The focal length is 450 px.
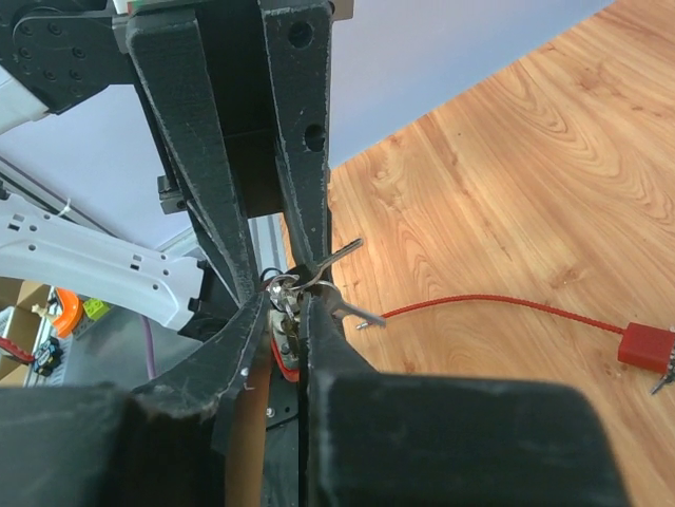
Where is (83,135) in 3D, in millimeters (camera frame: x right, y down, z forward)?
(-372, -173, 630)

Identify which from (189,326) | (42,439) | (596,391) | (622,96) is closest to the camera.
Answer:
(42,439)

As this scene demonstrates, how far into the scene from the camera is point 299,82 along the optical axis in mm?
143

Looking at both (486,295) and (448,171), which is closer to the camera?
(486,295)

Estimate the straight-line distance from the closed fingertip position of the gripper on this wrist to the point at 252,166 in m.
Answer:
0.059

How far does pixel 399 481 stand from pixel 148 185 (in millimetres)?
766

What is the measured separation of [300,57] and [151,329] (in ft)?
2.126

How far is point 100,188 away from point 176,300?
0.391 metres

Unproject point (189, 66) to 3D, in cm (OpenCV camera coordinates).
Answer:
(-4.4, -5.6, 13.1)

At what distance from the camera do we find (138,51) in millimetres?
125

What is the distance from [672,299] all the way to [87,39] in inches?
17.91

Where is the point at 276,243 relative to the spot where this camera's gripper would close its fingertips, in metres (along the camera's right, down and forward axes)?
(-0.071, -0.032, 0.513)

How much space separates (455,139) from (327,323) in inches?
21.29

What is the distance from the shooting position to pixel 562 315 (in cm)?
41.7

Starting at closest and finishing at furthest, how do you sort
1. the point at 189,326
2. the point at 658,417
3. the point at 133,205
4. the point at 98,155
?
the point at 658,417, the point at 189,326, the point at 98,155, the point at 133,205

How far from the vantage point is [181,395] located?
2.67 inches

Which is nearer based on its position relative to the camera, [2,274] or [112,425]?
[112,425]

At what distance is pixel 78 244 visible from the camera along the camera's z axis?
38.8 cm

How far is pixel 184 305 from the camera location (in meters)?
0.424

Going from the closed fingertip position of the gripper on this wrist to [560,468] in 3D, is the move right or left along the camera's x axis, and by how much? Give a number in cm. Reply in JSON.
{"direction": "right", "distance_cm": 3.4}

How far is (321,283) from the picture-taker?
160 millimetres

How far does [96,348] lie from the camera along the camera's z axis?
0.742 meters

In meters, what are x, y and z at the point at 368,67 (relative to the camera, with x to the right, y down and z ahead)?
(0.043, -0.262, 0.640)

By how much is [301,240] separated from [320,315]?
0.045 metres

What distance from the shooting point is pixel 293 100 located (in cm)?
14.6

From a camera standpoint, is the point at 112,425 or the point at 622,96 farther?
the point at 622,96

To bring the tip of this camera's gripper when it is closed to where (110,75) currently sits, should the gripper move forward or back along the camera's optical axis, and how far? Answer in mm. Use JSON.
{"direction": "forward", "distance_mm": 75}
